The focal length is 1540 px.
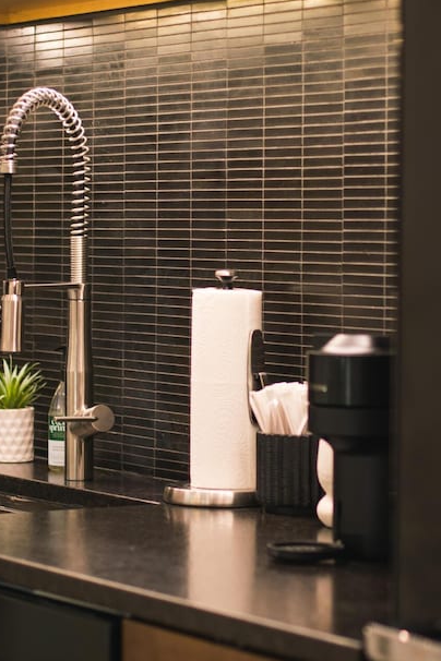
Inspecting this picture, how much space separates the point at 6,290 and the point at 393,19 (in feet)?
2.84

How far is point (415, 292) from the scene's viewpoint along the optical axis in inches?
58.4

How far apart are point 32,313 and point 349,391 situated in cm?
130

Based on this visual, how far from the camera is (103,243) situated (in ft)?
9.69

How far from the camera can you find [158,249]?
2830 millimetres

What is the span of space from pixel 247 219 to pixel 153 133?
302 mm

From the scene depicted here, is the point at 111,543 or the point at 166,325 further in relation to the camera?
the point at 166,325

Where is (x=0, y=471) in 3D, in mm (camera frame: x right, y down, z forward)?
(-413, 265, 2898)

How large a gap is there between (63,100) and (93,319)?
439 millimetres

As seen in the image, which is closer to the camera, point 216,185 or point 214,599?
point 214,599

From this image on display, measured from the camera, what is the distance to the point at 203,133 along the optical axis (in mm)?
2716

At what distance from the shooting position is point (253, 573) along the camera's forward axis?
1.91 m

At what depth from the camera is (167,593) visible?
1787mm

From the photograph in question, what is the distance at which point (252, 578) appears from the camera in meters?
1.88

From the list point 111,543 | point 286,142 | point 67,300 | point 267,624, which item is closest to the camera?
point 267,624

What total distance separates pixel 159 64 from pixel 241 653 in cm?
140

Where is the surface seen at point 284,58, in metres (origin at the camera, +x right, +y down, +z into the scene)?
(0.11, -0.45, 2.55)

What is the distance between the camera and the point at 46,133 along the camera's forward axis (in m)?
3.08

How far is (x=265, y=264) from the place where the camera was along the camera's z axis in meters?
2.61

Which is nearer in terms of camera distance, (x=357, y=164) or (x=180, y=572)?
(x=180, y=572)

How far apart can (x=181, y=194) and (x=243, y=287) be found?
0.77 feet

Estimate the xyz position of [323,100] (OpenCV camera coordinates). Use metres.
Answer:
(0.17, -0.37, 2.48)

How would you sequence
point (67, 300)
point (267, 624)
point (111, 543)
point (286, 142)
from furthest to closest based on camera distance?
point (67, 300) > point (286, 142) > point (111, 543) > point (267, 624)
